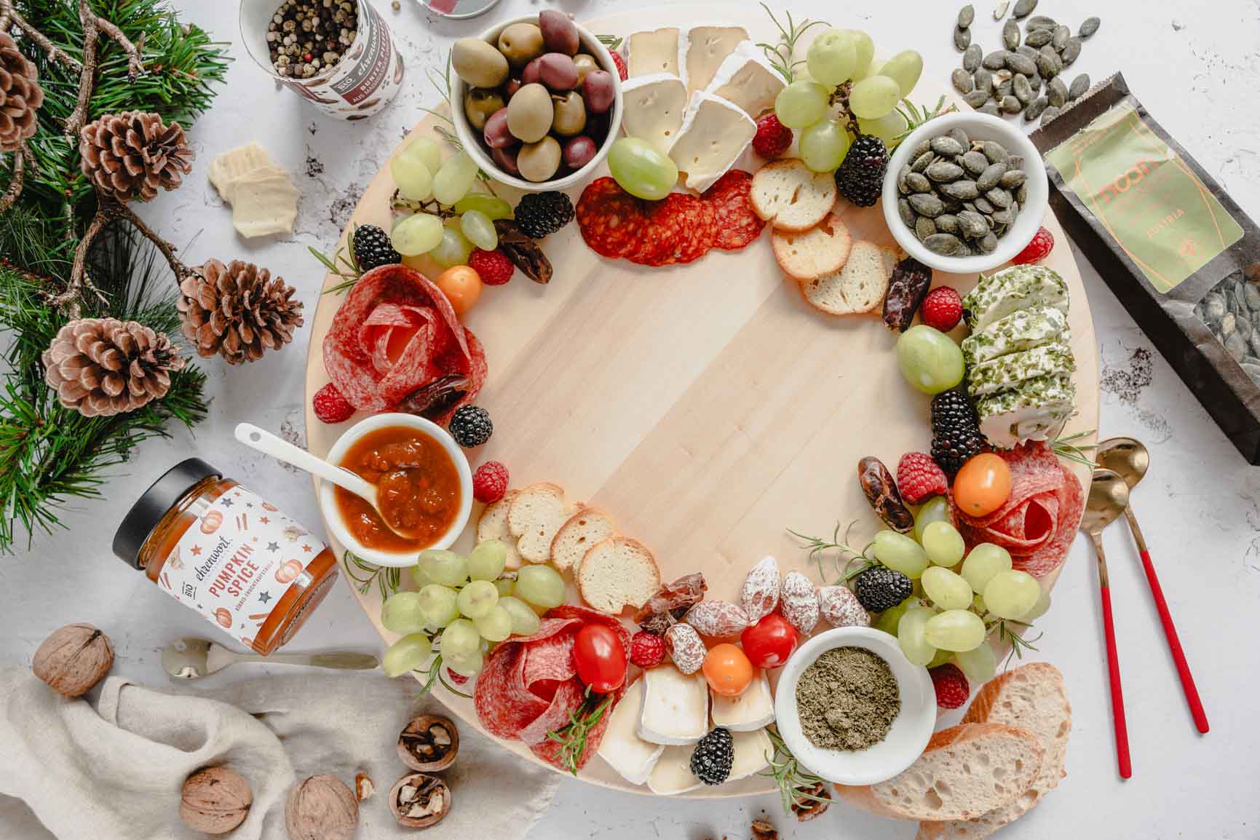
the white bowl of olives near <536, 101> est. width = 3.1in
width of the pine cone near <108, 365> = 1.7in
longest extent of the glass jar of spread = 3.9in
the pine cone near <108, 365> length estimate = 2.5in
